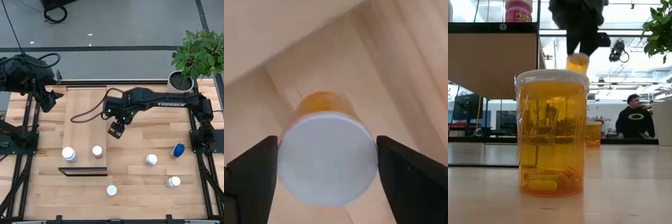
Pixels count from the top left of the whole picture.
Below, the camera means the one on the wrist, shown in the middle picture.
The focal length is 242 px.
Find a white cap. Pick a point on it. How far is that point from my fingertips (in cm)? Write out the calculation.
Where the fingertips would meet: at (330, 145), depth ≈ 10.9 cm
White cap: at (327, 159), depth ≈ 11.0 cm
Forward = object depth − fingertip depth = 11.0 − 10.9 = 0.1 cm
Right of the fingertips ≈ -0.1 cm
Down from the fingertips ≈ 0.7 cm
Straight-line distance = √(forward² + right² + down²) = √(0.1² + (-0.1)² + 0.7²) = 0.7 cm
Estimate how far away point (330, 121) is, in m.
0.11
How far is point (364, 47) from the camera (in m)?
0.28
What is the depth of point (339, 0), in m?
0.14
